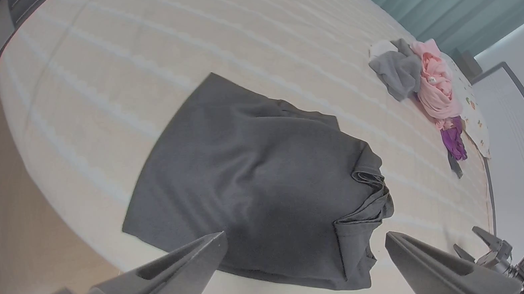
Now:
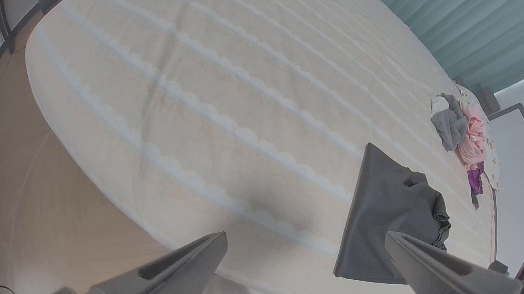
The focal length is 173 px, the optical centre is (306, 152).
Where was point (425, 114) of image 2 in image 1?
[355, 56]
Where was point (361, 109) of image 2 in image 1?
[219, 44]
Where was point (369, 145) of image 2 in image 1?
[210, 75]
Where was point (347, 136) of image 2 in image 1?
[181, 70]
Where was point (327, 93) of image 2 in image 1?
[174, 36]
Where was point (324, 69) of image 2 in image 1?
[183, 17]
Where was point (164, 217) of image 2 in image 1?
out of view
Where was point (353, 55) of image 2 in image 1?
[237, 2]
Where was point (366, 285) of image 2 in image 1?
hidden
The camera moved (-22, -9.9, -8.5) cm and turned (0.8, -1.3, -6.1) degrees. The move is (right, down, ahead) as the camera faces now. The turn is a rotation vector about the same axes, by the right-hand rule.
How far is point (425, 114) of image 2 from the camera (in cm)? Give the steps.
Same point in image 1: (355, 56)
Lens distortion: too large to triangulate
Estimated depth ≈ 47.7 cm
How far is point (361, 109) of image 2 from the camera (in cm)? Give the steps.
Same point in image 1: (219, 44)
Lens distortion: too large to triangulate
Estimated depth ≈ 32.1 cm
